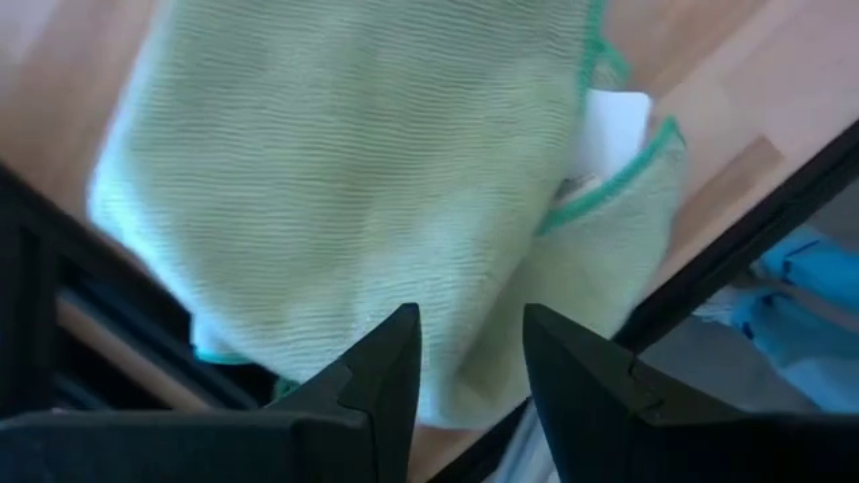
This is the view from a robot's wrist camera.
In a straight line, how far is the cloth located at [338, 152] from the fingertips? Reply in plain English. Distance from the fingertips to the cloth located at [338, 152]: 80 mm.
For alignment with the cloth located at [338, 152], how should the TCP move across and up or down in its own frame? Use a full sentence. Move the gripper 44 mm left and 34 mm up.
